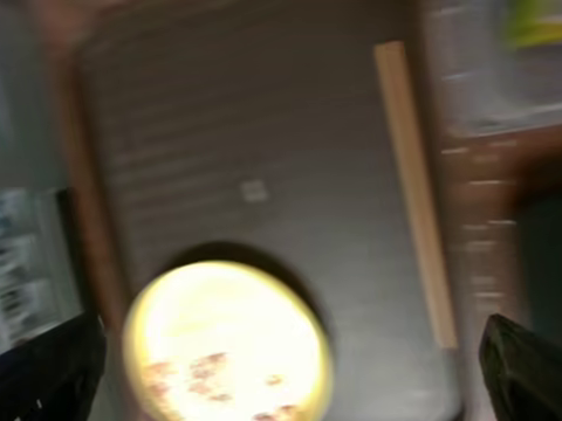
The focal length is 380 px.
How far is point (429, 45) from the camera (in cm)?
27.3
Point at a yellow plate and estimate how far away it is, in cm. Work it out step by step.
Position in the image: (227, 351)
Opposite edges: (124, 340), (326, 340)
Size in the image = 326 - 124 = 202 px
Actual size ≈ 19.0 cm
Distance from the camera = focal length × actual size / size in the image = 380 × 19.0 / 202 = 35.7 cm
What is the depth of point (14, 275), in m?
0.305
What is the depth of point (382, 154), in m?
0.294
